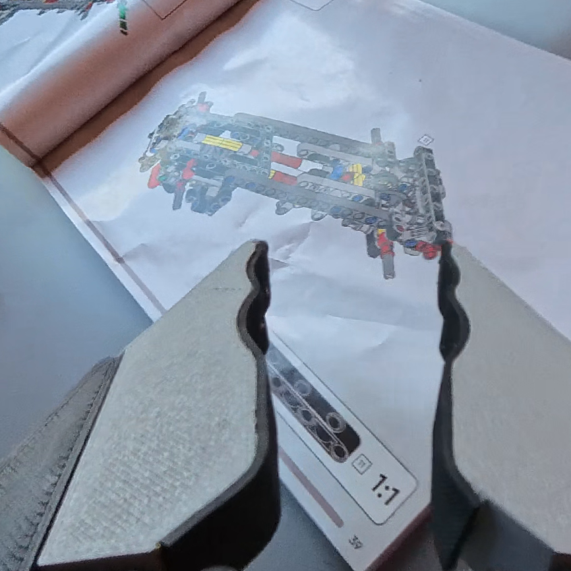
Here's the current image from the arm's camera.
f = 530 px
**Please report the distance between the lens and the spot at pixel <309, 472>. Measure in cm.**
Its depth is about 16.3 cm.

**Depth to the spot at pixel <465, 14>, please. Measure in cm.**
It's 25.1 cm away.

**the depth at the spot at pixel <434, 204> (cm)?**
It's 19.7 cm away.

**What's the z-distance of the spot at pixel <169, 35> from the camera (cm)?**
It's about 29.2 cm away.

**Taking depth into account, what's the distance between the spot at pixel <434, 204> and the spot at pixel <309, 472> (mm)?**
Roughly 107 mm.

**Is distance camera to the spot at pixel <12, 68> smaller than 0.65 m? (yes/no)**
Yes.

